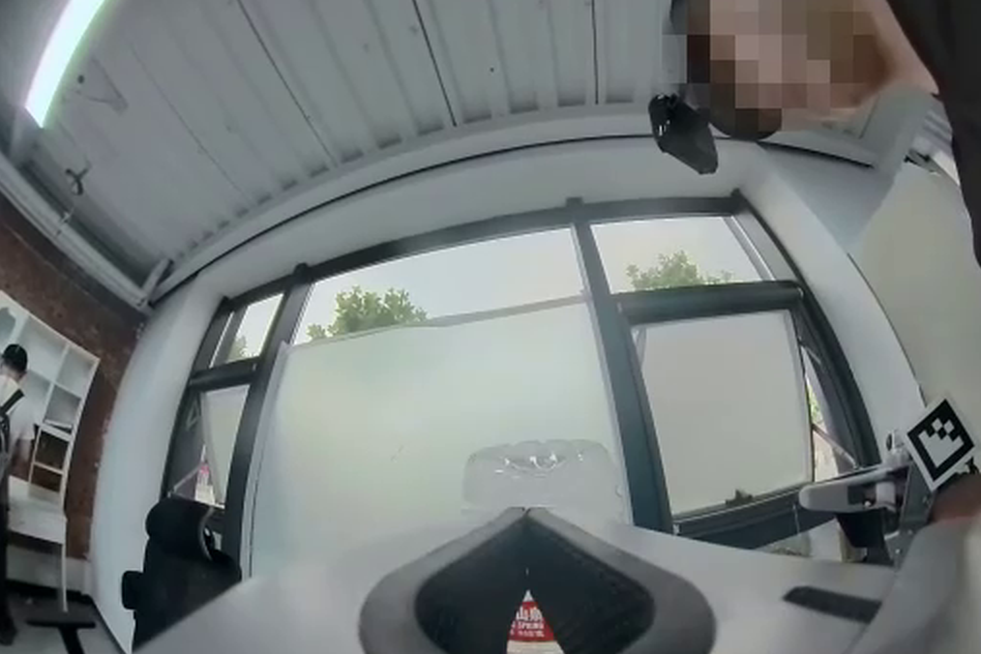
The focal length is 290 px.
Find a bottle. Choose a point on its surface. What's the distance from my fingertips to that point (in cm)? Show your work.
Where the fingertips would meet: at (540, 502), depth ~ 11.0 cm
Bottle: at (540, 467), depth ~ 35.1 cm
Ahead = object depth - fingertip depth = 35.1 - 11.0 = 24.1 cm
Right of the fingertips ~ 1.7 cm
Down from the fingertips ~ 6.9 cm
Distance = sqrt(ahead**2 + right**2 + down**2) = sqrt(24.1**2 + 1.7**2 + 6.9**2) = 25.1 cm
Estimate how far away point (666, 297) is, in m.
1.020
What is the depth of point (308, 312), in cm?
150.3
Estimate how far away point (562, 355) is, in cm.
107.4
